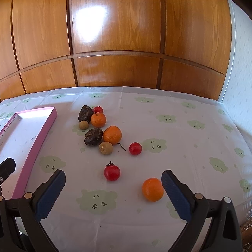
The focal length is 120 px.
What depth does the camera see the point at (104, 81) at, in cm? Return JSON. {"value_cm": 52.5}
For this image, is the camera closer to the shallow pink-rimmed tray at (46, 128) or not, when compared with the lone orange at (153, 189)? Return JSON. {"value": false}
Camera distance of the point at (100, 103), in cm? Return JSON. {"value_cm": 39.9}
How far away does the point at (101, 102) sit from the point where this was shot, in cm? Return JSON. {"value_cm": 40.2}
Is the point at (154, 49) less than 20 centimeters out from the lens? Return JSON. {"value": false}
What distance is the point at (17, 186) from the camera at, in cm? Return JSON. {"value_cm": 12.4}
